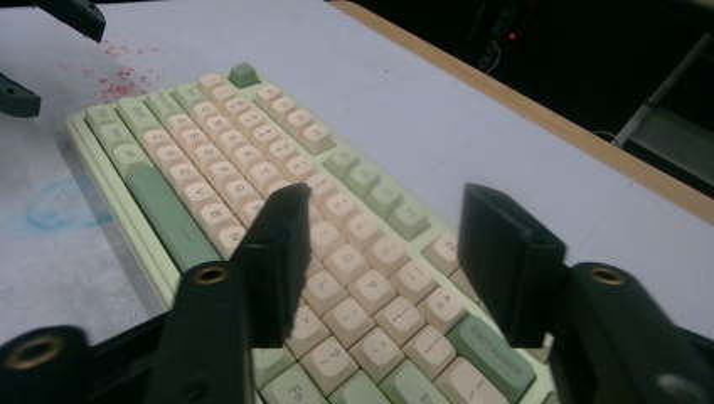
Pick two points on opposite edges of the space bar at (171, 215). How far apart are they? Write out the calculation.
Real size: about 1.8 cm
Edge pixels: (154, 228), (184, 207)
Size in pixels = sqrt((184 - 154)^2 + (228 - 207)^2) = 37 px
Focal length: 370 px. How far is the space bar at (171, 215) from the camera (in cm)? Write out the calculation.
Distance from the camera = focal length * real size / size in pixels = 370 * 1.8 / 37 = 18.0 cm
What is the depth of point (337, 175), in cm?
22.6
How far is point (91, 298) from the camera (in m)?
0.18
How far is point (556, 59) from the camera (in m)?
1.53
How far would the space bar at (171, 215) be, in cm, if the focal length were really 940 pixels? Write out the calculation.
Distance from the camera = focal length * real size / size in pixels = 940 * 1.8 / 37 = 45.7 cm
